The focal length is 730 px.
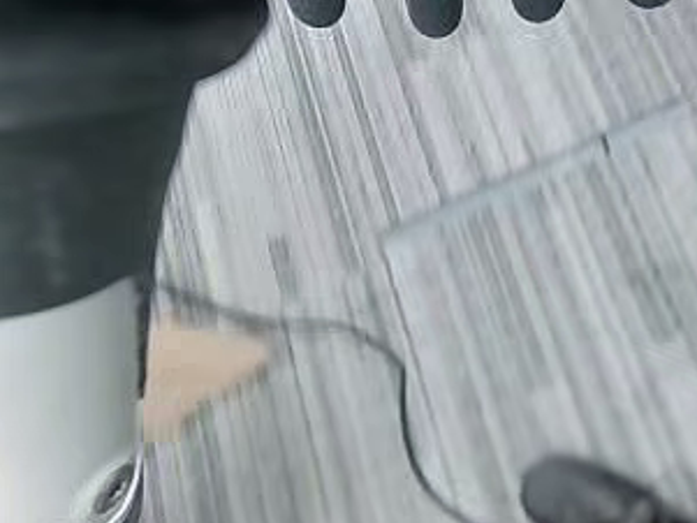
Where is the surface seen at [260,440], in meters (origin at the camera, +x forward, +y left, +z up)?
(0.709, 0.080, -0.164)

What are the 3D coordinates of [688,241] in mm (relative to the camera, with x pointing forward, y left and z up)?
(579, -279, 16)

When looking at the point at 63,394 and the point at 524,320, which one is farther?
the point at 524,320

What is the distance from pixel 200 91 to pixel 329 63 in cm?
15.8

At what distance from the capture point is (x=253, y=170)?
76.3 cm

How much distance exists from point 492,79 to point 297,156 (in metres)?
0.21

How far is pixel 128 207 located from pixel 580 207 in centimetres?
57.9

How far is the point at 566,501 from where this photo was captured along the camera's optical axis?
23.27 inches

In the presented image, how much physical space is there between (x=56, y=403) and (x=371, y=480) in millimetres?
572

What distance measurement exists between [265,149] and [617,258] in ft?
1.22

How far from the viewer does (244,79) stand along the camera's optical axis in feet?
2.58

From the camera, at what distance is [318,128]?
29.14 inches

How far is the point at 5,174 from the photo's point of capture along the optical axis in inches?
2.83

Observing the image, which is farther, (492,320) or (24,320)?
(492,320)

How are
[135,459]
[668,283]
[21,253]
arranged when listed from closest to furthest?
[21,253] → [135,459] → [668,283]

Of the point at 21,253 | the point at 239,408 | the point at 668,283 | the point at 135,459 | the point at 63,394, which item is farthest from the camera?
the point at 239,408

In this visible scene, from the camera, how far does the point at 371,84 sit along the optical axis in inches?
28.48

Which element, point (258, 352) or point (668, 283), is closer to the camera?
point (668, 283)

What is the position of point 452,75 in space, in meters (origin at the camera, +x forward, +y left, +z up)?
(0.687, -0.101, 0.182)

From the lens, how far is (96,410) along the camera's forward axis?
12.4 cm

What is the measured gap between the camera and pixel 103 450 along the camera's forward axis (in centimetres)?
13.5

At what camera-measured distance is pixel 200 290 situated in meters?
0.77

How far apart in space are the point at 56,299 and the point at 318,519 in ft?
2.03
